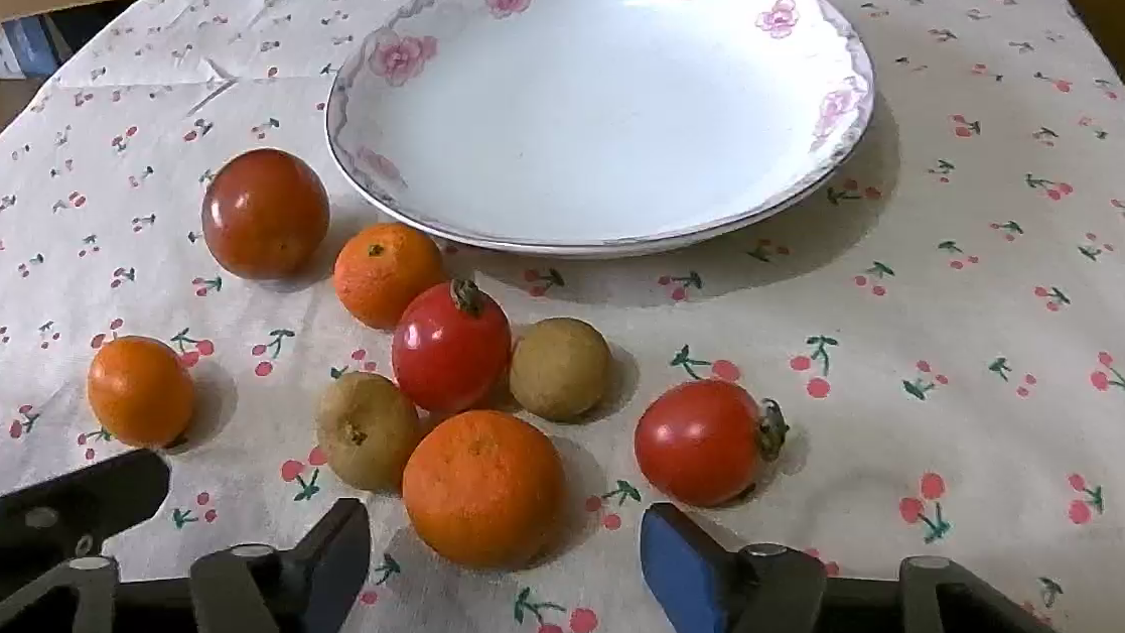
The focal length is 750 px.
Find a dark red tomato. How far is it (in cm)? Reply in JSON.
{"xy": [451, 342], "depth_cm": 18.0}
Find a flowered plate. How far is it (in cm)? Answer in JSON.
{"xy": [591, 101], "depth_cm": 26.5}
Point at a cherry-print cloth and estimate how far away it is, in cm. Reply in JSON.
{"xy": [994, 333], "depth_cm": 18.3}
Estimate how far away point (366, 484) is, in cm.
18.0
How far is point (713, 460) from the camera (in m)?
0.16
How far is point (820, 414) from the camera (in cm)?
17.9
